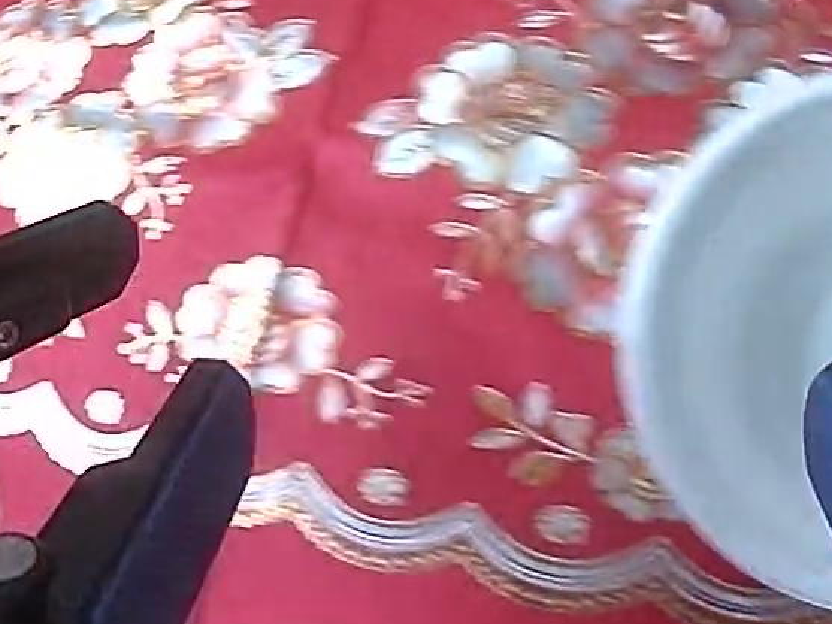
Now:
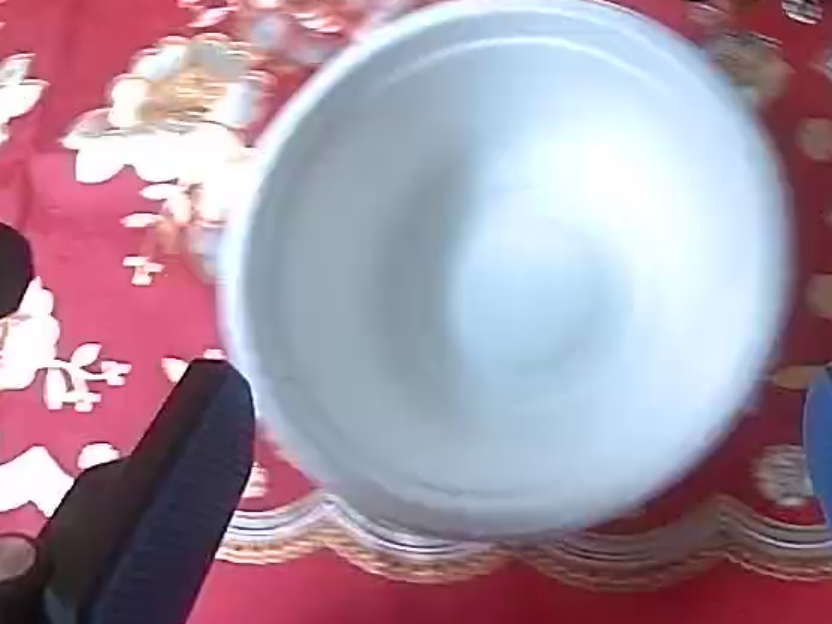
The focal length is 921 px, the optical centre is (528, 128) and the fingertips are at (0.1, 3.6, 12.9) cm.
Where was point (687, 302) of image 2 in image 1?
out of view
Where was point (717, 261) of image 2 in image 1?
out of view
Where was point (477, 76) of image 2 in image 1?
out of view
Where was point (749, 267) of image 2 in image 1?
out of view
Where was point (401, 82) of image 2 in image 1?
[812, 138]
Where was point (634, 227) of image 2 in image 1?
out of view
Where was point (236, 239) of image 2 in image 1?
[645, 279]
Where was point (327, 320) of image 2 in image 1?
[712, 371]
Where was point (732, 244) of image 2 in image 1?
out of view
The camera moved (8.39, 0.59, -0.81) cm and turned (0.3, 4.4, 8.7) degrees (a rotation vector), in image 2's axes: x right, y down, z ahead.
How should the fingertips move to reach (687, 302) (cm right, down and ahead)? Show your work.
Match in image 1: out of view, so can't triangulate
Depth ~ 21.2 cm
Right of the camera ~ 3.8 cm
Down from the camera ~ 4.1 cm
From the fingertips = (right, down, depth) - fingertips = (3.8, 4.1, 21.2) - (0.1, 3.6, 12.9) = (3.7, 0.5, 8.3) cm
Between the fingers? no
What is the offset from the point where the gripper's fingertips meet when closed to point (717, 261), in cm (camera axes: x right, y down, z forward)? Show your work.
Match in image 1: out of view, so can't triangulate
Depth ~ 20.0 cm
Right of the camera = (x - centre x) * depth / focal length = (717 - 528) * 20.0 / 921 = 4.1 cm
Down from the camera = (y - centre y) * depth / focal length = (261 - 128) * 20.0 / 921 = 2.9 cm
From the fingertips = (right, down, depth) - fingertips = (4.1, 2.9, 20.0) - (0.1, 3.6, 12.9) = (4.0, -0.7, 7.1) cm
Between the fingers? no
